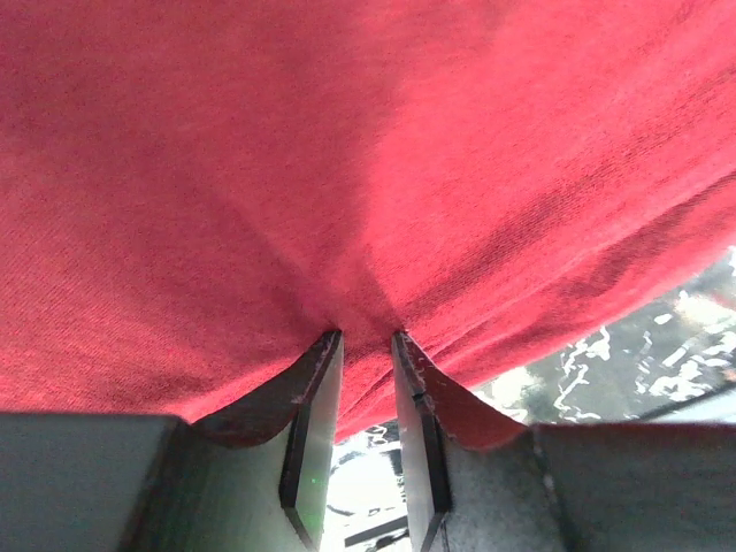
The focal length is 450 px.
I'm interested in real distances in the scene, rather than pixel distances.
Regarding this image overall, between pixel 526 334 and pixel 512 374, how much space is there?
57mm

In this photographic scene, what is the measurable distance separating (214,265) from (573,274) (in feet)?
0.40

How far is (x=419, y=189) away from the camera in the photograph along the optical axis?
121mm

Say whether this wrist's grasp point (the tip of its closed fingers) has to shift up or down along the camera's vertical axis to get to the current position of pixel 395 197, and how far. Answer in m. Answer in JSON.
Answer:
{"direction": "up", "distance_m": 0.041}

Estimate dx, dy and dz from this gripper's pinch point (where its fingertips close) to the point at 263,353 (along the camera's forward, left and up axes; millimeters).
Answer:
(-7, 32, -4)

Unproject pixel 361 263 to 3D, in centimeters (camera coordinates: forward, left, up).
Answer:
(13.0, 0.2, 0.5)

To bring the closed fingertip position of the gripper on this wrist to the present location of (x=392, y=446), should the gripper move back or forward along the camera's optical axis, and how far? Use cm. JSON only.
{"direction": "forward", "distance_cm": 11.8}

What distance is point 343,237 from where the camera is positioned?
12.3 centimetres

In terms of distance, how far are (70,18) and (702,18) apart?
0.452ft

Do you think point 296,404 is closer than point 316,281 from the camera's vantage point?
Yes

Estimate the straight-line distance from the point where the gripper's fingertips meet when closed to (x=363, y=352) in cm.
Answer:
0.8

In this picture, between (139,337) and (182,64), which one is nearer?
(182,64)

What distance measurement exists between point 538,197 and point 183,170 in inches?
3.85

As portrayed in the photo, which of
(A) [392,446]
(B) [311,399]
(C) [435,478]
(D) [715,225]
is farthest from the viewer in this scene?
(A) [392,446]

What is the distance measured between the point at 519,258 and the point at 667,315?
0.12 metres

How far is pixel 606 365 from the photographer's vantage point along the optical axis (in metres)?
0.25

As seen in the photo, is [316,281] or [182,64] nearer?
[182,64]

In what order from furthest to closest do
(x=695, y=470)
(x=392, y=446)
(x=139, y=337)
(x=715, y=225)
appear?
(x=392, y=446), (x=715, y=225), (x=139, y=337), (x=695, y=470)

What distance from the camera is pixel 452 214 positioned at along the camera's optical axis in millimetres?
128

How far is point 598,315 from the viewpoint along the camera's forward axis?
0.547 ft

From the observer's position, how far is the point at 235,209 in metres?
0.11

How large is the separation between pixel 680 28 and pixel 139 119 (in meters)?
0.13

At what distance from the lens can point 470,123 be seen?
113 mm

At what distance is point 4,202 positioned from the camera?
3.78 inches

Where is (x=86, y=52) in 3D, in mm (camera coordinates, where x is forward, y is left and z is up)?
(83, 53, 43)

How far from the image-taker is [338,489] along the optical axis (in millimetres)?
321

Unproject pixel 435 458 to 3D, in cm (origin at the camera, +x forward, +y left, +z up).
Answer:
(7.6, -1.1, -3.0)
